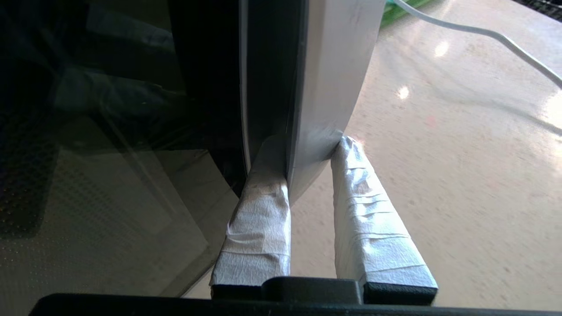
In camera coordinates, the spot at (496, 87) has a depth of fourteen inches.
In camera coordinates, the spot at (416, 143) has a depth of twelve inches.
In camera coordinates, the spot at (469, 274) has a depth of nine inches.
